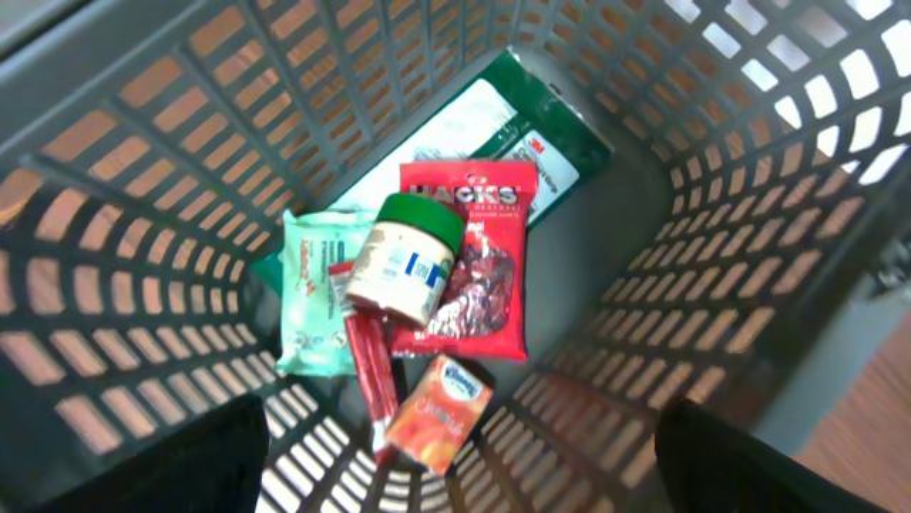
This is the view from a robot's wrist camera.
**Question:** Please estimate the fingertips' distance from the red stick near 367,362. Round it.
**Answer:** 11 inches.

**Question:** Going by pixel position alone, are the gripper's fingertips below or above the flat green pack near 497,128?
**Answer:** The gripper's fingertips appear below the flat green pack near 497,128 in the shot.

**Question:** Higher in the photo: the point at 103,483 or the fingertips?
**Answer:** In the photo, the fingertips appear higher than the point at 103,483.

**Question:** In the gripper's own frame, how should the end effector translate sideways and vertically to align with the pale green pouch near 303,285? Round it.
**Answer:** It's 5 inches left and 4 inches down in the gripper's frame.

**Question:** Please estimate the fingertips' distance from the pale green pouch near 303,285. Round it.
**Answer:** 11 inches.

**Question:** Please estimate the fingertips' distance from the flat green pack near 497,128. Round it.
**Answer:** 14 inches.

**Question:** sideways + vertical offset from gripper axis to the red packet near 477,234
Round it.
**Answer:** To line the gripper up with the red packet near 477,234 in its own frame, it should move 1 inch right and 3 inches down.

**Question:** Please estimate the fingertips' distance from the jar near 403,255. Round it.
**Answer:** 9 inches.

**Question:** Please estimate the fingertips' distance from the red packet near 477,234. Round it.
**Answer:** 11 inches.

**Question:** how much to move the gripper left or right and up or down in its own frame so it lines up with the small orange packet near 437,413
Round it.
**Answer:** 1 inch to the left; 7 inches down.

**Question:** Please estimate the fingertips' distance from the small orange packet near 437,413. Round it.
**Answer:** 10 inches.

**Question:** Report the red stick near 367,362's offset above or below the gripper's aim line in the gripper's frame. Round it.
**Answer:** The TCP, moving up or down in the gripper's own frame to center on the red stick near 367,362, needs to go 6 inches down.

